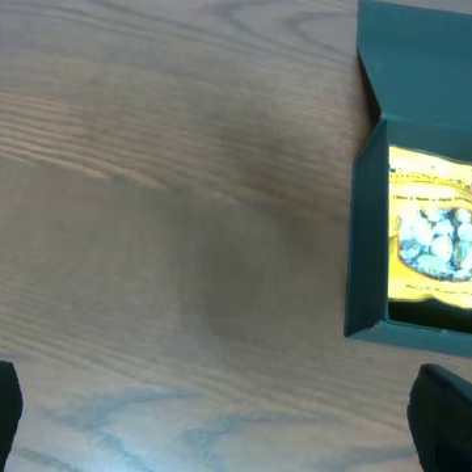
> Relative to the claw's center line in the wrist camera, how far up or down is the box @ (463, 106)?
6 mm up
> Horizontally speaking, is the box right of the tool tip? True or false?
true
> Along the gripper's pointing direction, how far is the fingertip plane from the box?
344 mm
